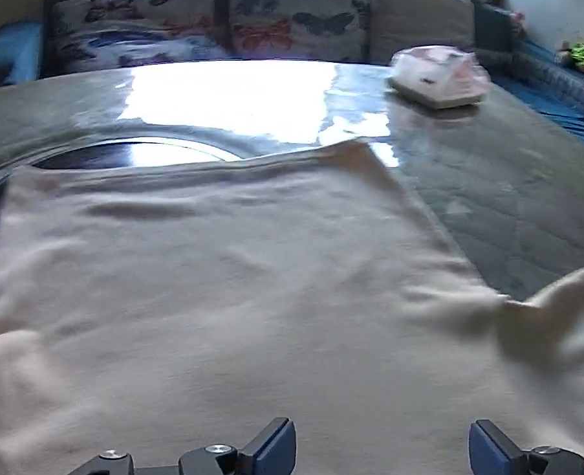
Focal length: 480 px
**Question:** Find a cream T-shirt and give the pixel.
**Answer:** <200, 278>

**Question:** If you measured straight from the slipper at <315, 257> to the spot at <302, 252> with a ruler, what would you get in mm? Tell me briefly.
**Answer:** No slipper in view, so I can't say.

